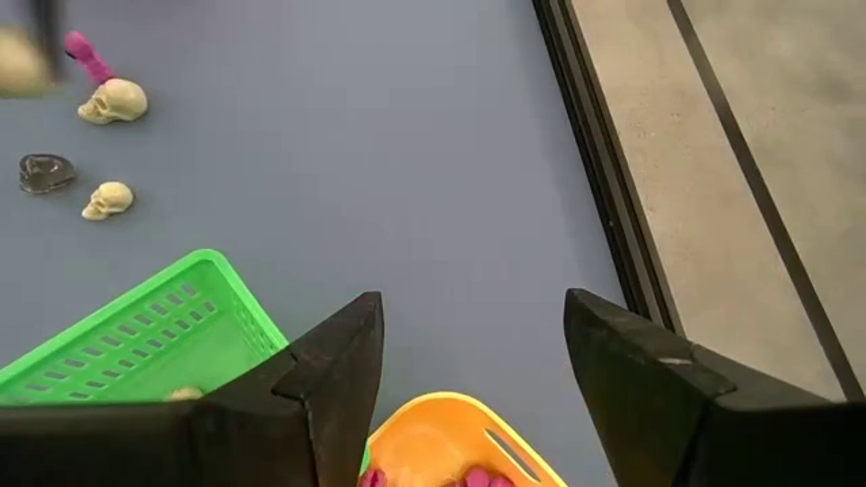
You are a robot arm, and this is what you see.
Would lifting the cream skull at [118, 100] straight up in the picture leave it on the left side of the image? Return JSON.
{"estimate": "yes"}
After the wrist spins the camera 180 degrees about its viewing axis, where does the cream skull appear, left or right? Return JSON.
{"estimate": "right"}
